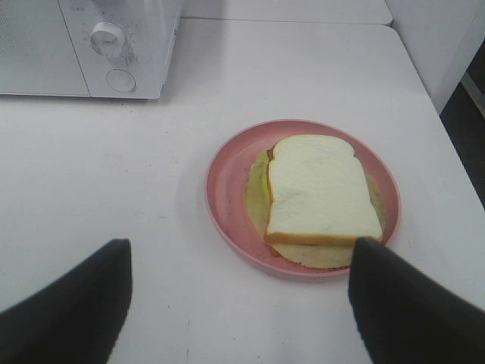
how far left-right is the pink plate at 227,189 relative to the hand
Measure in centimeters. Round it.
1 centimeter left
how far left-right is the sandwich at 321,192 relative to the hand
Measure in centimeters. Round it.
8 centimeters right
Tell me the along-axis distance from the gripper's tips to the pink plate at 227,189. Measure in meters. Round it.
0.29 meters
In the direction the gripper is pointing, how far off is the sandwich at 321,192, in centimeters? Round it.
24 centimeters
